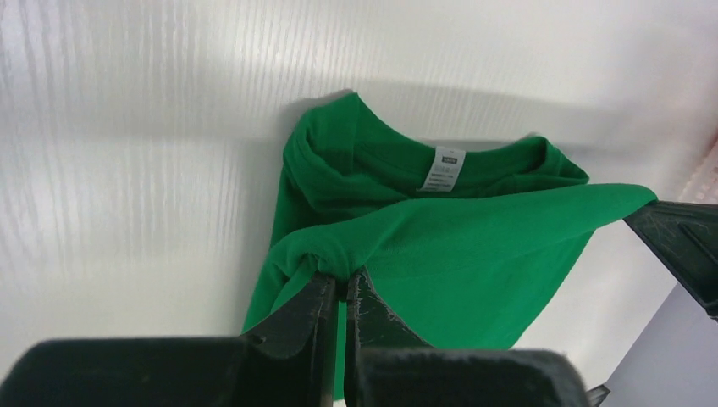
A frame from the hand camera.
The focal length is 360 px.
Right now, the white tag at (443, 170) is 110 mm from the gripper tips.
